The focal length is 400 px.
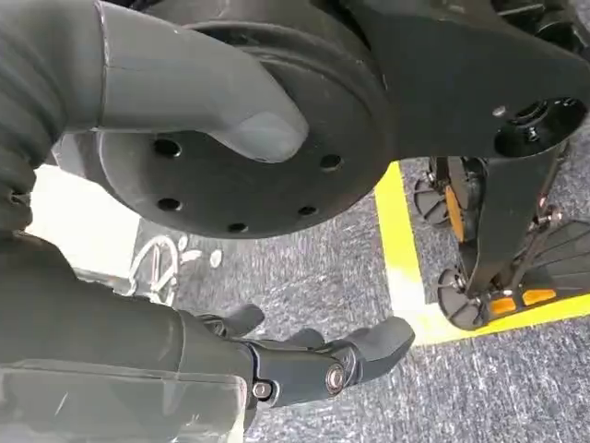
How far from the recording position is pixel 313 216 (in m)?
0.162

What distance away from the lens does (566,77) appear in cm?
16.5

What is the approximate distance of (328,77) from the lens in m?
0.110

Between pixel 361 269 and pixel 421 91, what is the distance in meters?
0.430

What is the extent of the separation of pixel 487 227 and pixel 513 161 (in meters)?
0.075

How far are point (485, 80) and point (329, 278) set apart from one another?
46.8 cm

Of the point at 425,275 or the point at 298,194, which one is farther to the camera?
the point at 425,275

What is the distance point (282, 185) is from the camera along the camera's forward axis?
0.143m

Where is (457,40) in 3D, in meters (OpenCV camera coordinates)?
(0.059, -0.066, 0.143)

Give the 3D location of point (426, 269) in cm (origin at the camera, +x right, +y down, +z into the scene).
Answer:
(16.9, 6.1, 50.6)

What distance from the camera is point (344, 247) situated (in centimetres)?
60.5

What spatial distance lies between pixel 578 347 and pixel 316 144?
392 mm

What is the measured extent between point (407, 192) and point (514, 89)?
39.6 cm

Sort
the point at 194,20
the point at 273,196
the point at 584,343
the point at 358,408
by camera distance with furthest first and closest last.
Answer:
the point at 358,408 > the point at 584,343 > the point at 273,196 > the point at 194,20

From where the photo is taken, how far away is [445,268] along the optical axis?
1.601 feet

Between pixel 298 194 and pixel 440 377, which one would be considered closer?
pixel 298 194

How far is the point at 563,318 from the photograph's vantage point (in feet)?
1.273

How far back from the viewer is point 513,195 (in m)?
0.248

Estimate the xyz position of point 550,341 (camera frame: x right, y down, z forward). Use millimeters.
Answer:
(258, 122, 391)

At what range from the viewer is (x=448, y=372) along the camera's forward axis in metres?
0.449

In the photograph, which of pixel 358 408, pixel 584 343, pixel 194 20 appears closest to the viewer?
pixel 194 20

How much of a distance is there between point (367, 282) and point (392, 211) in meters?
0.107

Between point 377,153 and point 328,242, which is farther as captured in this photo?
point 328,242
